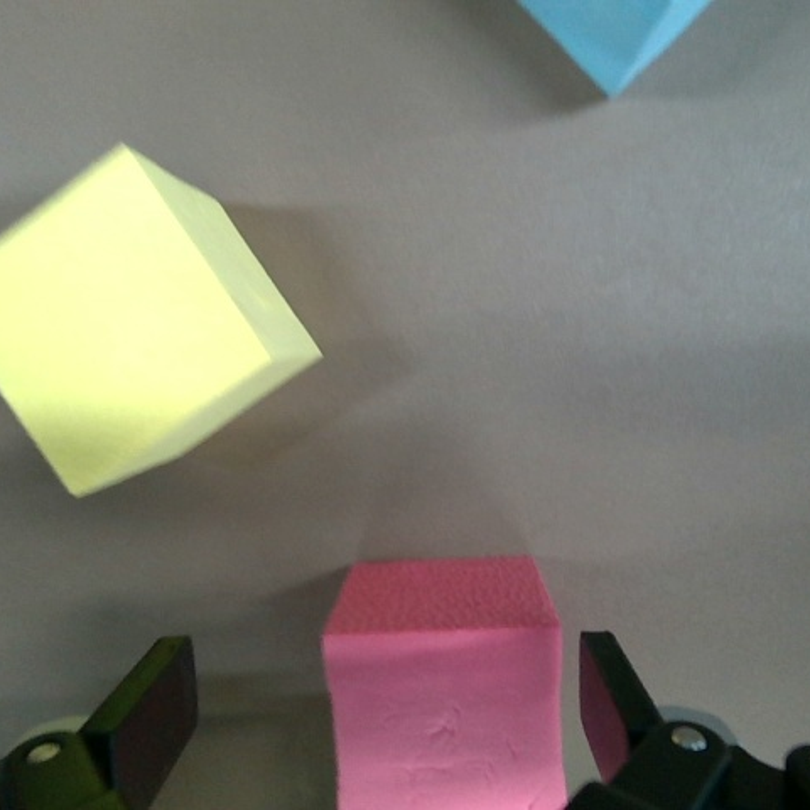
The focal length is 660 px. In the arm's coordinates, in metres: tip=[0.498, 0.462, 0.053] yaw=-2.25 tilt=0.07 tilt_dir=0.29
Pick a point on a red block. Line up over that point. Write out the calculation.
Red block: at (439, 685)
Spot straight below the gripper: (387, 645)
Error right in the picture ≈ 0.013 m
Error up in the picture ≈ -0.008 m
Picture right, in the arm's axes = (cos(yaw), sin(yaw)) = (cos(-2.25), sin(-2.25)) = (-0.628, -0.778)
Picture up, in the arm's axes = (-sin(yaw), cos(yaw)) = (0.778, -0.628)
Move = error right × picture right + error up × picture up = 0.013 × (-0.628, -0.778) + (-0.008) × (0.778, -0.628) = (-0.014, -0.005) m
New position = tip + move = (0.498, 0.462) + (-0.014, -0.005) = (0.484, 0.457) m
Distance to move = √((-0.014)² + (-0.005)²) = 0.015 m
Lined up before the move (within 0.02 m)? 0.015 < 0.02, so yes
